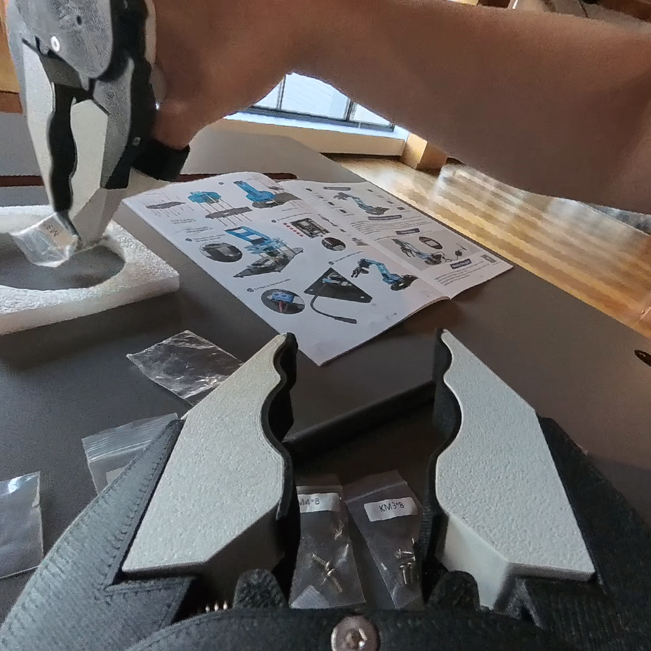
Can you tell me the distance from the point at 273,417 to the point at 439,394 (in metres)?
0.044

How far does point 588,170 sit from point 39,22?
1.004 feet

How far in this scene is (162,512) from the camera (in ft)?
0.234

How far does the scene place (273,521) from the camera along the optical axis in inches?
2.65

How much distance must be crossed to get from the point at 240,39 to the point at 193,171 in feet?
0.966

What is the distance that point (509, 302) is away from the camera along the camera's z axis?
0.455m

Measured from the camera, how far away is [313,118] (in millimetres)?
5107

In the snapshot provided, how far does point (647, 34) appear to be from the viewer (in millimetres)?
222

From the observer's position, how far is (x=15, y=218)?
1.013 feet

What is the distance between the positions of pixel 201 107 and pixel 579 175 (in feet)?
0.770

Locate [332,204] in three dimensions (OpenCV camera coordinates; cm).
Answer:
(1.5, -15.0, 53.9)

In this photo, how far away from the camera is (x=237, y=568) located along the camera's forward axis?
0.063 m

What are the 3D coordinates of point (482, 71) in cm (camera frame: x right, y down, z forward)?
(9.2, -14.0, 23.2)

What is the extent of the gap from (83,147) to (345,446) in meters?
0.220

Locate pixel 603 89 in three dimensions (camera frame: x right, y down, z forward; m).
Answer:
(0.160, -0.130, 0.223)

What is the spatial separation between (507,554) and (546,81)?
0.262 metres

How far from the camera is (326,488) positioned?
19.2cm

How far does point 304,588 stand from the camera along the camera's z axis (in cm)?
15.2
